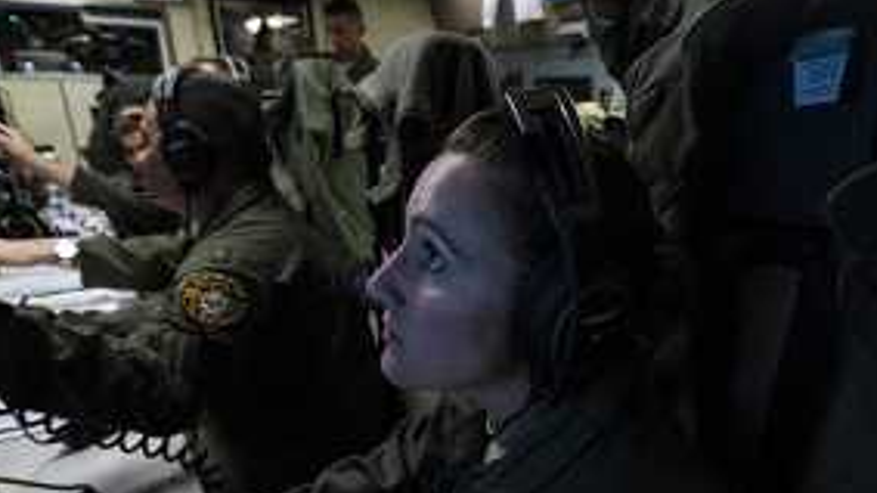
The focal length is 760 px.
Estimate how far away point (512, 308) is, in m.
0.564
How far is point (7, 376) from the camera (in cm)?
74.4
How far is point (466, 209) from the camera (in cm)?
56.2
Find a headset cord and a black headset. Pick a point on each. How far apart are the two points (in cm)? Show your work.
Headset cord: at (94, 435), depth ≈ 91.3 cm
Black headset: at (577, 255), depth ≈ 51.9 cm
Gap across the image ≈ 57.0 cm
Depth gap = 91.3 - 51.9 = 39.4 cm
Total distance = √(gap across the image² + depth gap²) = √(57.0² + 39.4²) = 69.3 cm
